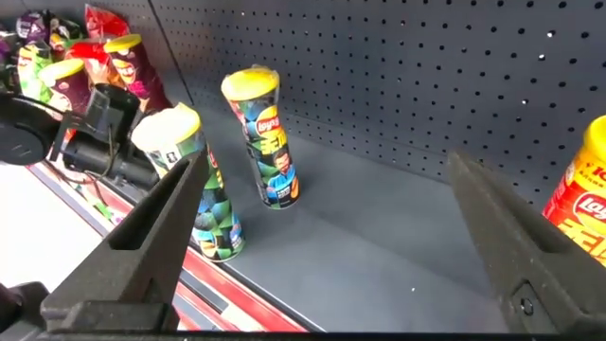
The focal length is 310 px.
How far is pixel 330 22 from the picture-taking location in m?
0.438

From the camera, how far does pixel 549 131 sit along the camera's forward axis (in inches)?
14.03

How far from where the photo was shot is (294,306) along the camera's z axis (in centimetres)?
36.9

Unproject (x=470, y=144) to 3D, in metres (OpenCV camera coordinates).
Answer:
(0.231, -0.037, 0.425)

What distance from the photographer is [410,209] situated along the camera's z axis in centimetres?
45.6

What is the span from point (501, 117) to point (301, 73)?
0.304 m

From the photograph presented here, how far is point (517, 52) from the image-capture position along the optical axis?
1.080ft

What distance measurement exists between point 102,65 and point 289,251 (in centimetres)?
64.8

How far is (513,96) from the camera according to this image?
1.170ft

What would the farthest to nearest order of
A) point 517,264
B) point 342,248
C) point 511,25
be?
point 342,248, point 511,25, point 517,264

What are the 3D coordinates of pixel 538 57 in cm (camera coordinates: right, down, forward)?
(24.7, -11.9, 32.2)

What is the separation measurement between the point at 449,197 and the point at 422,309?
185 mm

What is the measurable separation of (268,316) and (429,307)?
18.7 cm

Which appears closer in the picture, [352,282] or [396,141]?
[352,282]

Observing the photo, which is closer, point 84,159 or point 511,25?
point 511,25

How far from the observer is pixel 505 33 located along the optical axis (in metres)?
0.326

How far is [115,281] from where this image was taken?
6.9cm

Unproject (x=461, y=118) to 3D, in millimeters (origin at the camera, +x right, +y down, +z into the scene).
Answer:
(212, -70, 409)

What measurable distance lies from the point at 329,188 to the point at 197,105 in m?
0.464

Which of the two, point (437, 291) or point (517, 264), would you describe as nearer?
point (517, 264)

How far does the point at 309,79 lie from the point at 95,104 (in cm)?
31.3

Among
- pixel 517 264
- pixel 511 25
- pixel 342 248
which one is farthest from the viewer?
pixel 342 248

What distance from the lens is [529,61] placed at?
32.8cm
